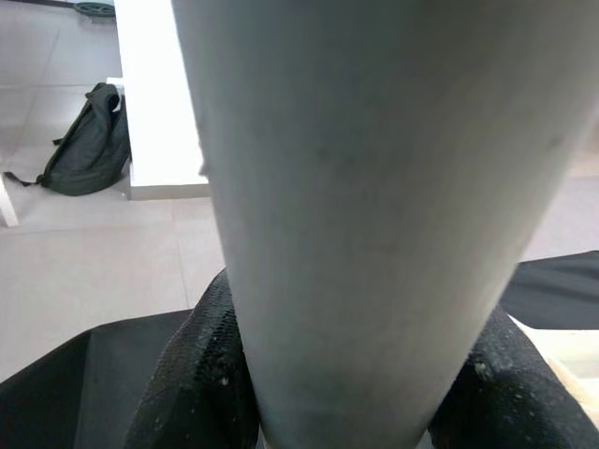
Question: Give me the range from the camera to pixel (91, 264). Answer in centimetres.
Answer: Approximately 102.0 cm

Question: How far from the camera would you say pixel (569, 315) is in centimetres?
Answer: Approximately 27.3 cm

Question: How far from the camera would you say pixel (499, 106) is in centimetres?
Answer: Approximately 4.1 cm

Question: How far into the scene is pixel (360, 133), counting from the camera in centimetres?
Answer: Approximately 4.2 cm

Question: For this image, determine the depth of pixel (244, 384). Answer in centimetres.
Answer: Approximately 6.3 cm

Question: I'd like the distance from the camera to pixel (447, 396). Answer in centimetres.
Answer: Approximately 6.2 cm

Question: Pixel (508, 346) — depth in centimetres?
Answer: Approximately 6.2 cm

